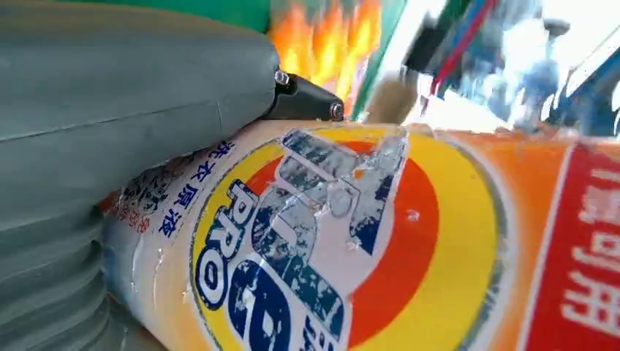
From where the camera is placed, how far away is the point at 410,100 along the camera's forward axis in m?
1.094
